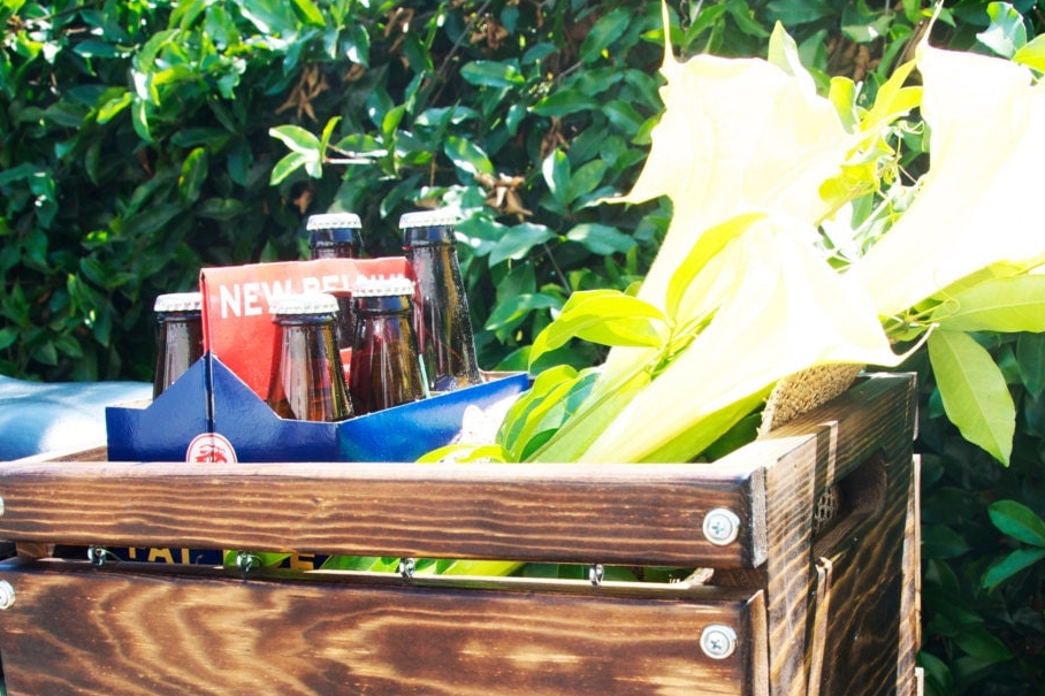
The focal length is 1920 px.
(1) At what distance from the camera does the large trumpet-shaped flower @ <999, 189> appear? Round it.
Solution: ~69 cm.
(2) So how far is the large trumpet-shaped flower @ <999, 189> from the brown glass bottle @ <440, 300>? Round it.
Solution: ~40 cm.
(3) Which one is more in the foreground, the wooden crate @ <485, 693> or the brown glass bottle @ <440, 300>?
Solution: The wooden crate.
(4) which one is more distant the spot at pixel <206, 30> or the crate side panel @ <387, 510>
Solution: The spot at pixel <206, 30>.
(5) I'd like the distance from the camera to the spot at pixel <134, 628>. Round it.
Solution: ~77 cm.
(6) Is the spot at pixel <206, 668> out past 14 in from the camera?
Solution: Yep.
